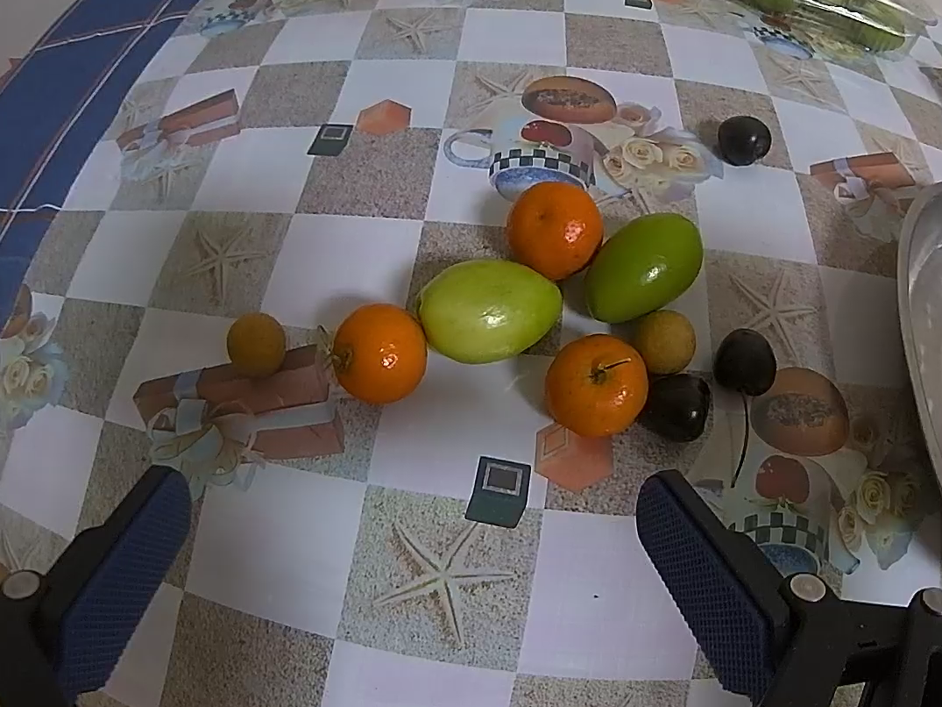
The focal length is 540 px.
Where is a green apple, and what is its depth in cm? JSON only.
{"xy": [485, 310], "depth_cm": 18.8}
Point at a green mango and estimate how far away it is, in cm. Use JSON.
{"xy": [645, 267], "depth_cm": 19.0}
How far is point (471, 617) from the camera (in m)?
0.17
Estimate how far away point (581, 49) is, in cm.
29.4
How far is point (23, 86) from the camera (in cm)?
41.6
